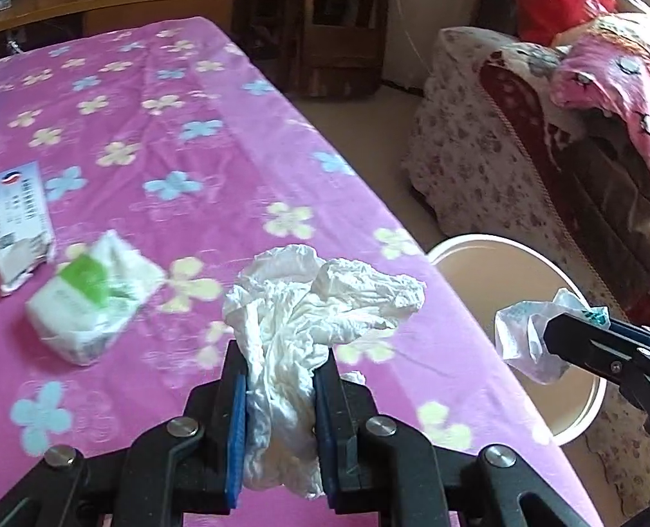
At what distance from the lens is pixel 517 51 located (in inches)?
25.21

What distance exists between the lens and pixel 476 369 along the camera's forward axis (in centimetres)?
23.4

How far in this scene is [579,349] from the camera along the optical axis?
5.15 inches

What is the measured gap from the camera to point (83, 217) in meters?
0.248

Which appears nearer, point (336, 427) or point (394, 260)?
point (336, 427)

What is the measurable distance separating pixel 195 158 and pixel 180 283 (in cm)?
13.6

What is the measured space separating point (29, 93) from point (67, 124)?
5.16 inches

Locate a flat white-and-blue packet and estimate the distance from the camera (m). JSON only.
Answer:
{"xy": [20, 221], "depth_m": 0.208}

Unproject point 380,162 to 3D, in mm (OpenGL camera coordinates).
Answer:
(174, 306, -1172)

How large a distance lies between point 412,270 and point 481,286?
0.879 ft

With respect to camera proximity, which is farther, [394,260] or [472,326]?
[394,260]

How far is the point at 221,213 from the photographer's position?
27.7cm

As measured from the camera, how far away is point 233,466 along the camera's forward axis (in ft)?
0.234

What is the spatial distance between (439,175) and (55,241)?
0.887 m

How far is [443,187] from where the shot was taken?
949 millimetres

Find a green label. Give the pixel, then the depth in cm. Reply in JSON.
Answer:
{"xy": [92, 293], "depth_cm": 18.9}

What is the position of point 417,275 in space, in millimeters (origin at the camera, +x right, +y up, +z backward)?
(67, -9, -277)

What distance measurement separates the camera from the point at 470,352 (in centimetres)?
24.2

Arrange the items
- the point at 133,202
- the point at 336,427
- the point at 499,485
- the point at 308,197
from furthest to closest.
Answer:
the point at 308,197 > the point at 133,202 > the point at 336,427 > the point at 499,485
